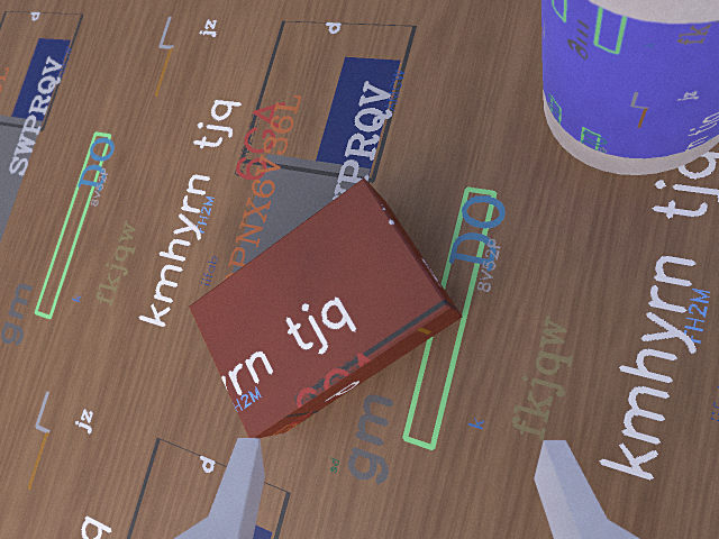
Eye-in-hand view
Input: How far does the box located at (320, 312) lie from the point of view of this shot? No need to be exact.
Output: I'd say 18cm.
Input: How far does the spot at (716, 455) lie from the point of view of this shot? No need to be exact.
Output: I'd say 16cm.
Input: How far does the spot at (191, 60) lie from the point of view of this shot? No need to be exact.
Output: I'd say 26cm.
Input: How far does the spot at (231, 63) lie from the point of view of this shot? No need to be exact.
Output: I'd say 25cm.
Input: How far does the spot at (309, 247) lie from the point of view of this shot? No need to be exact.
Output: I'd say 19cm.
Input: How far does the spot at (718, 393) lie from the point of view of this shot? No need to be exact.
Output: I'd say 16cm.
